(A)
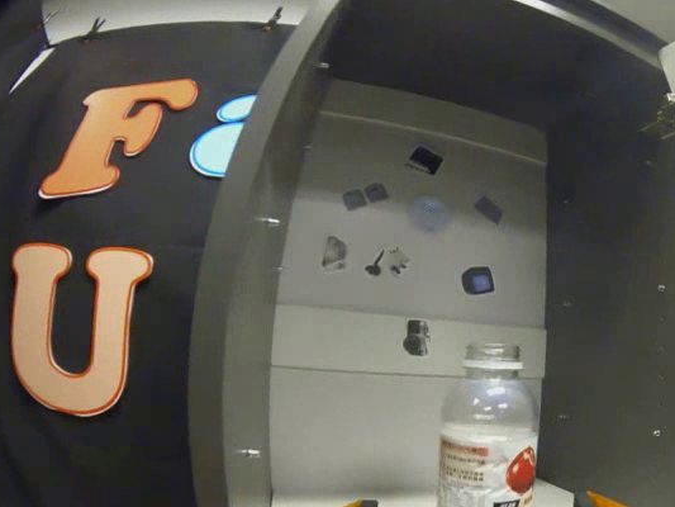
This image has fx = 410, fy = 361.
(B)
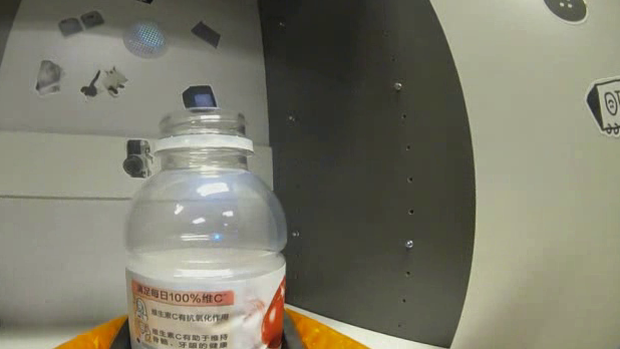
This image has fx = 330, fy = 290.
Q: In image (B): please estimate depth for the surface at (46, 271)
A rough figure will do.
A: ~10 inches
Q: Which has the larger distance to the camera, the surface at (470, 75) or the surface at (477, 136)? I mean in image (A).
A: the surface at (477, 136)
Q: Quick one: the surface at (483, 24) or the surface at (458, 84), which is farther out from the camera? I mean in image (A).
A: the surface at (458, 84)
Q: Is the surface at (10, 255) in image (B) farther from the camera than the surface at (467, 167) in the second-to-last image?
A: no
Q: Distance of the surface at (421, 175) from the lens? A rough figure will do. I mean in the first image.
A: ~22 inches
